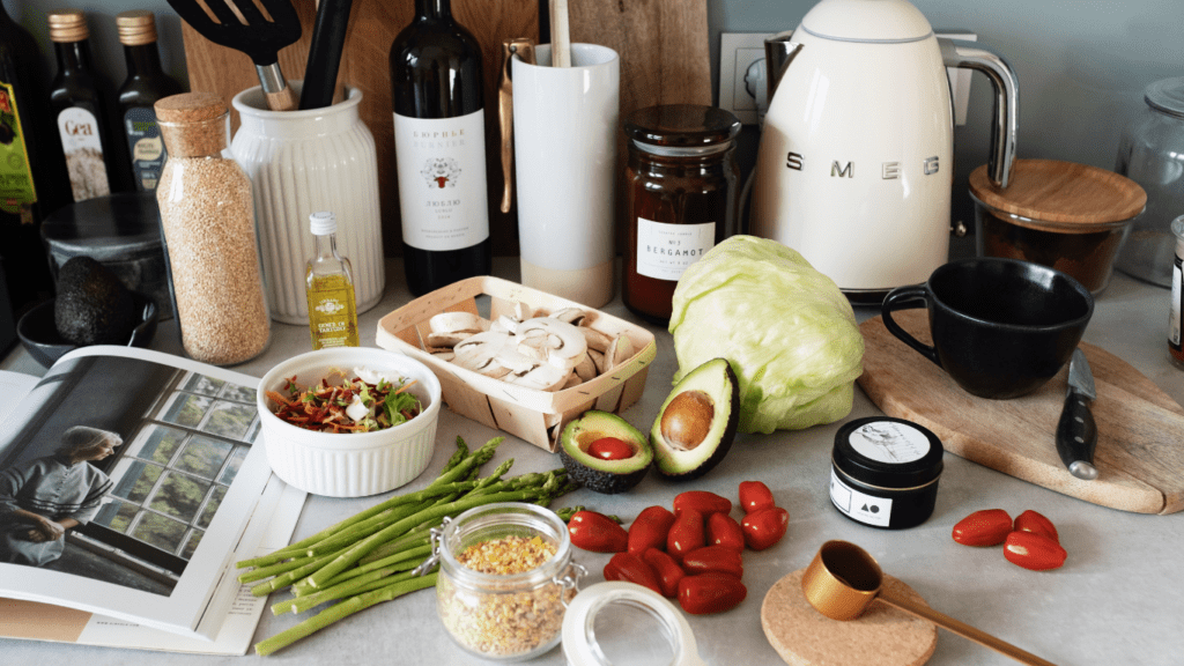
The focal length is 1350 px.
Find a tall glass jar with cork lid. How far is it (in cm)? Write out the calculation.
Position in the image: (211, 232)
Edge pixels: (187, 93), (230, 363)
Size in pixels = sqrt((230 - 187)^2 + (363 - 93)^2) = 273 px
Real size: about 19.1 cm
Depth = focal length * real size / size in pixels = 1350 * 19.1 / 273 = 94.5 cm
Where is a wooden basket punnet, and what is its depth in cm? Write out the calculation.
Position in the image: (502, 394)
Edge pixels: (379, 324), (639, 394)
Size in pixels = sqrt((639 - 379)^2 + (394 - 324)^2) = 269 px
Real size: about 18.1 cm
Depth = focal length * real size / size in pixels = 1350 * 18.1 / 269 = 90.8 cm
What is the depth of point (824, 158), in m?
1.00
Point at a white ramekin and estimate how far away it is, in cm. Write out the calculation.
Position in the image: (348, 449)
Edge pixels: (263, 433), (434, 426)
Size in pixels = sqrt((434 - 263)^2 + (433 - 426)^2) = 171 px
Real size: about 10.6 cm
Depth = focal length * real size / size in pixels = 1350 * 10.6 / 171 = 83.7 cm
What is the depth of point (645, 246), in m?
1.01
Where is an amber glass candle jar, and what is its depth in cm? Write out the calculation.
Position in the image: (676, 197)
Edge pixels: (648, 320), (695, 106)
Size in pixels = sqrt((695 - 648)^2 + (320 - 106)^2) = 219 px
Real size: about 16.0 cm
Depth = focal length * real size / size in pixels = 1350 * 16.0 / 219 = 98.6 cm
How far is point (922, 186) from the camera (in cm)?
101.0
